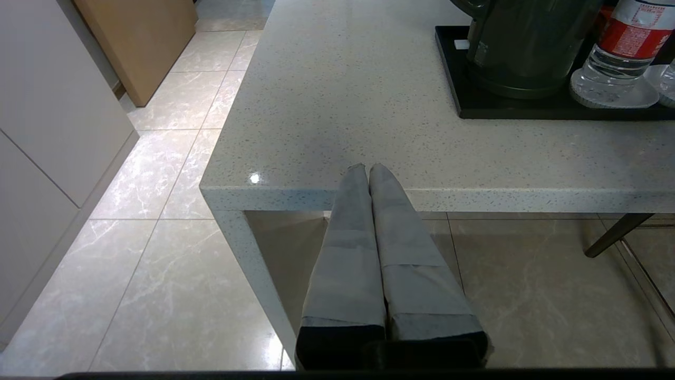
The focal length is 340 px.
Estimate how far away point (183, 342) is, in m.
1.21
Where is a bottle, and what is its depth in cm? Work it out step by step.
Location: (640, 24)
Edge pixels: (602, 33), (650, 62)
Size in the image = √((650 - 602)² + (62 - 33)²) = 56 px
Real size ≈ 6.6 cm
Distance from the camera = focal length · real size / size in the image = 340 · 6.6 / 56 = 40.1 cm
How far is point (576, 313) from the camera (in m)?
1.17
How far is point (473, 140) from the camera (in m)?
0.43
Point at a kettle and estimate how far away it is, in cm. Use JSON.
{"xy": [526, 32], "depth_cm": 41.7}
